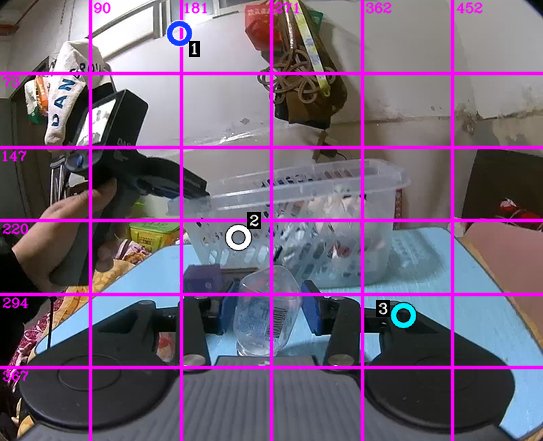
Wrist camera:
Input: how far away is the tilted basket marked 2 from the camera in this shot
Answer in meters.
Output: Approx. 0.282 m.
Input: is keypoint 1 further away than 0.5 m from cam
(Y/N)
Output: Y.
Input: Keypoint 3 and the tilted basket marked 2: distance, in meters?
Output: Approx. 0.220 m.
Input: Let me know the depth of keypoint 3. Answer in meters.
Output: Approx. 0.080 m.
